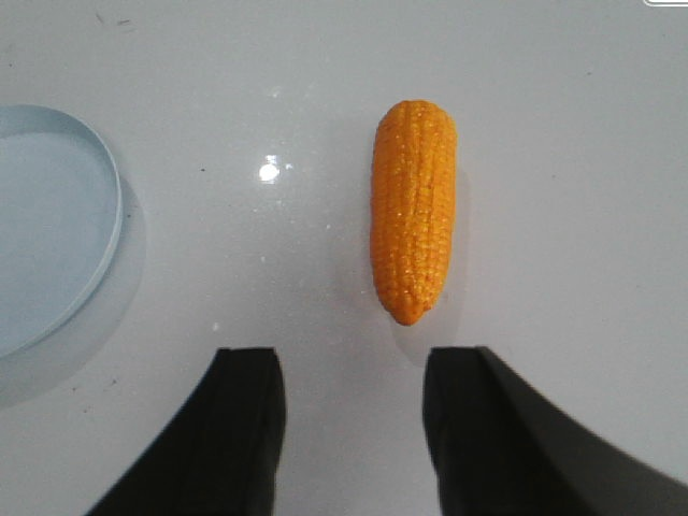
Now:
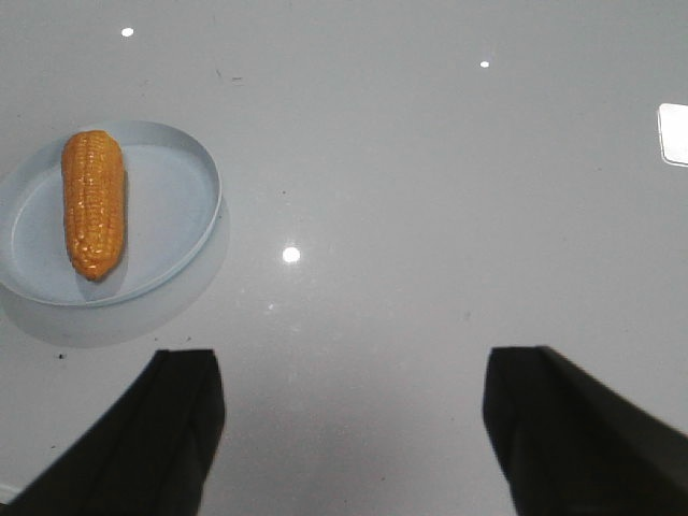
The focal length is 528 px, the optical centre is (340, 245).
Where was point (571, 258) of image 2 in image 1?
[563, 201]
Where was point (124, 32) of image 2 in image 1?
out of view
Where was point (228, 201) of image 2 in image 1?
[136, 192]
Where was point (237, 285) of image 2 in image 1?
[162, 302]
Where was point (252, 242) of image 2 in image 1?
[173, 242]
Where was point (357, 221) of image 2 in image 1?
[298, 194]
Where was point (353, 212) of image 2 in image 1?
[291, 182]
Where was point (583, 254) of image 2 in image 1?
[576, 193]
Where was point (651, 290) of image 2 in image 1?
[664, 227]
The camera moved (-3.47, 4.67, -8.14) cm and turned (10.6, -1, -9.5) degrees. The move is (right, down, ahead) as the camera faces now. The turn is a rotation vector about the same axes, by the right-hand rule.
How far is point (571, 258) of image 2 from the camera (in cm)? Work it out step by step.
Match in image 1: (563, 201)
Lens distortion: small
With the camera's turn undone = (563, 201) rotated by (-10.6, 1, 9.5) degrees = (572, 337)
Shift in y = 337 - 258 = 79 px
Pixels from centre = 337 - 245 = 92 px
Depth = (focal length * move down - pixels from centre * move ahead) / shift = (528 * 4.67 - 92 * (-8.14)) / 79 = (2465.76 - (-748.88)) / 79 = 3214.64 / 79 = 40.7 cm
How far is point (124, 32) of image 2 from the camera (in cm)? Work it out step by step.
Match in image 1: out of view, so can't triangulate
Estimated depth ~ 57.6 cm
